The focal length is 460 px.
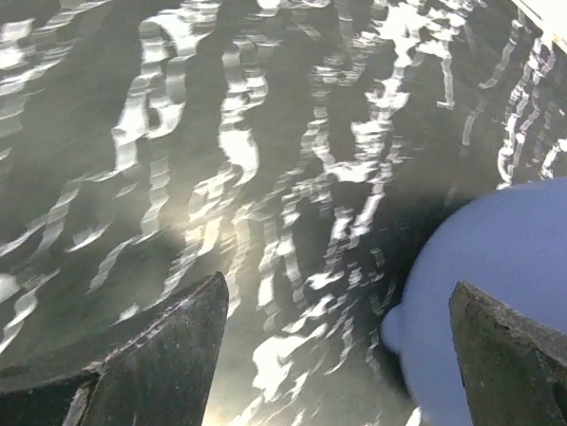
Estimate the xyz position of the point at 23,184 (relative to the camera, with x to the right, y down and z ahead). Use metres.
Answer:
(-0.135, -0.015, 0.258)

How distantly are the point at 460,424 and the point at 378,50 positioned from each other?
0.830 feet

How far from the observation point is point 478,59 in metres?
0.358

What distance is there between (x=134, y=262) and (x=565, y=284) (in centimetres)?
22.5

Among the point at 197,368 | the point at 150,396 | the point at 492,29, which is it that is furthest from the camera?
the point at 492,29

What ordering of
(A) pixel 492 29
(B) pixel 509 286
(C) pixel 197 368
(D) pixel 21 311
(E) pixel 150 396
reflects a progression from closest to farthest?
(E) pixel 150 396, (C) pixel 197 368, (B) pixel 509 286, (D) pixel 21 311, (A) pixel 492 29

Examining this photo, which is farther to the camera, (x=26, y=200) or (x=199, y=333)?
(x=26, y=200)

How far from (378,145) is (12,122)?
0.220m

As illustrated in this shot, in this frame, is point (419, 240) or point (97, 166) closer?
point (97, 166)

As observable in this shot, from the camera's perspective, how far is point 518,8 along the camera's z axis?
373 millimetres

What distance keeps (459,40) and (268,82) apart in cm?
16.6

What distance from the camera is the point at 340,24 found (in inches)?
12.55

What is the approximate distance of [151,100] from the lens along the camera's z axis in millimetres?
279

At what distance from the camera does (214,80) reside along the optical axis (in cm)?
29.0

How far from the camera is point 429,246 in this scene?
0.977 ft

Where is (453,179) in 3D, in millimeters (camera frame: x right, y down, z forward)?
(134, -27, 348)

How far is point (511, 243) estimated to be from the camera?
221mm

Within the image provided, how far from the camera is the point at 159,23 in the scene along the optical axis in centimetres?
28.1

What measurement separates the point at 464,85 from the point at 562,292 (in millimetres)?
222

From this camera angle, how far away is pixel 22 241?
0.844 feet

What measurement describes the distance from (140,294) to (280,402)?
0.114m

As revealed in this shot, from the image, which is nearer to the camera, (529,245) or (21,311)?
(529,245)

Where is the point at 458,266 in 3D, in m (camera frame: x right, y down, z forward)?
(0.101, 0.031, 0.250)
